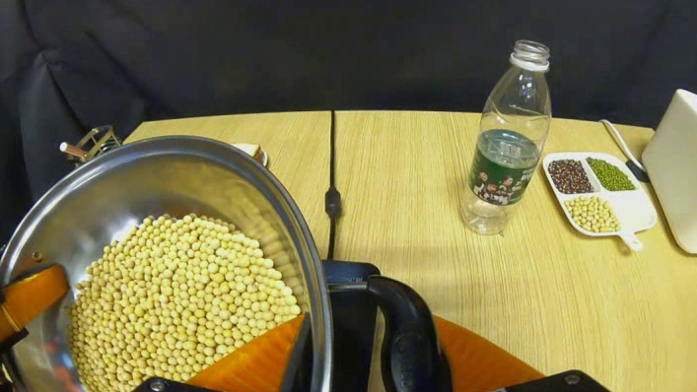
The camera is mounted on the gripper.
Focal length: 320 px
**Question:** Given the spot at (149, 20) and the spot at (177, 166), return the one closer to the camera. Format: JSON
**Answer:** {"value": "spot at (177, 166)"}

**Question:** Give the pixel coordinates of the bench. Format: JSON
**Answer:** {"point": [515, 301]}

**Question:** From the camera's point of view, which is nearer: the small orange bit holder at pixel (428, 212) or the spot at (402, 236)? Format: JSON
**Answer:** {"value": null}

